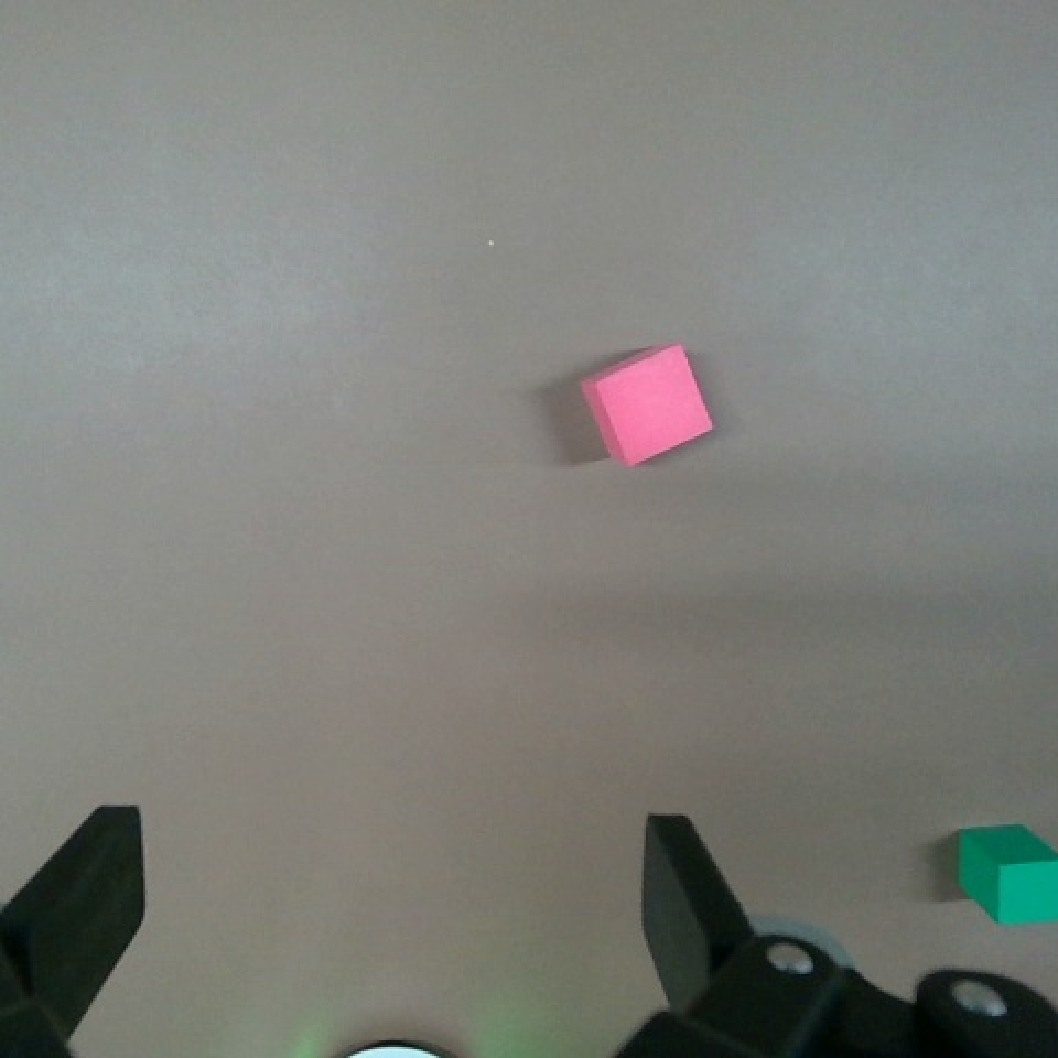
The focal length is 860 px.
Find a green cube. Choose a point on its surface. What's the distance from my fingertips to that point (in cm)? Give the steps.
Where the fingertips would meet: at (394, 861), depth ≈ 16.4 cm
Green cube: at (1010, 871), depth ≈ 61.8 cm
Ahead = object depth − fingertip depth = 61.8 − 16.4 = 45.4 cm
Right of the fingertips ≈ 42.1 cm
Down from the fingertips ≈ 18.1 cm
Distance = √(ahead² + right² + down²) = √(45.4² + 42.1² + 18.1²) = 64.5 cm
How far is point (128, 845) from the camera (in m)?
0.14
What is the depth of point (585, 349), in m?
0.60
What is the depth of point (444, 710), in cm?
64.8
